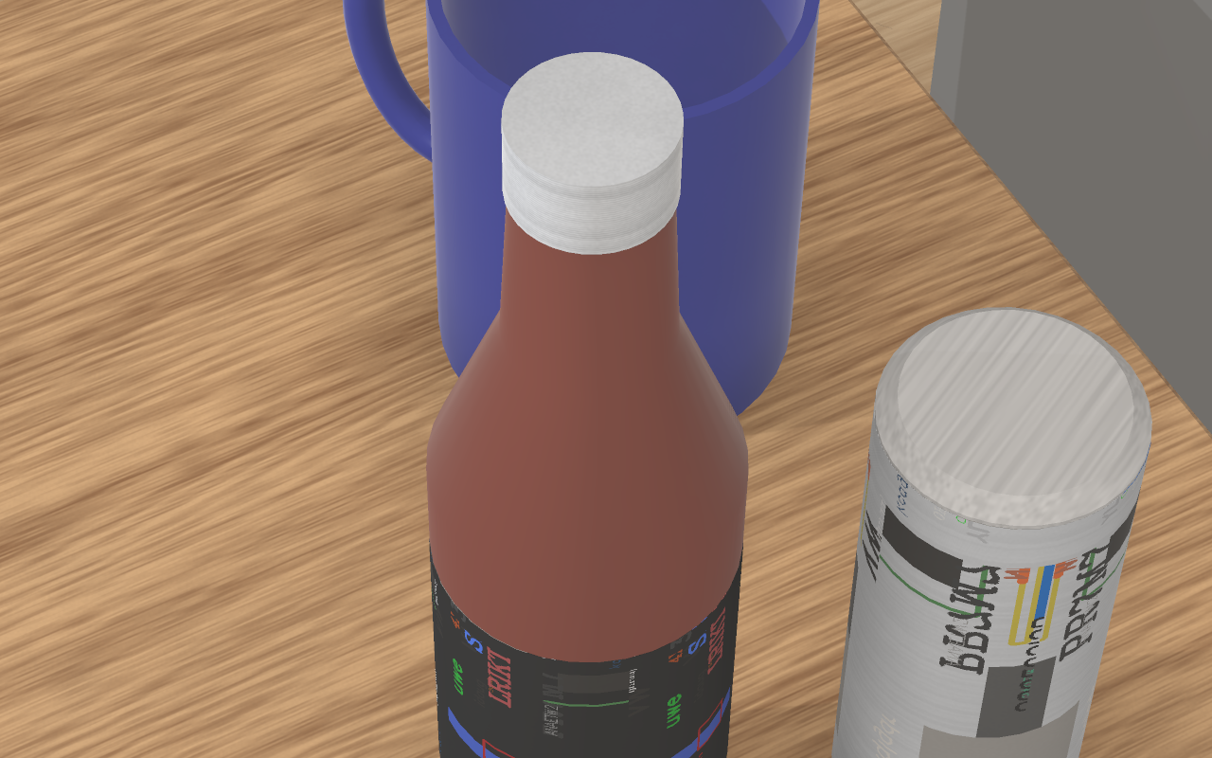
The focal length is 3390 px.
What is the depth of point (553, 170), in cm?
54.9
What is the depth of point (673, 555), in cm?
61.2
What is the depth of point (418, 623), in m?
0.77
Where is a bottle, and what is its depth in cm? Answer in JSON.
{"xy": [587, 453], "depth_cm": 59.5}
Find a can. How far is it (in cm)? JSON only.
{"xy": [989, 539], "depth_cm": 63.5}
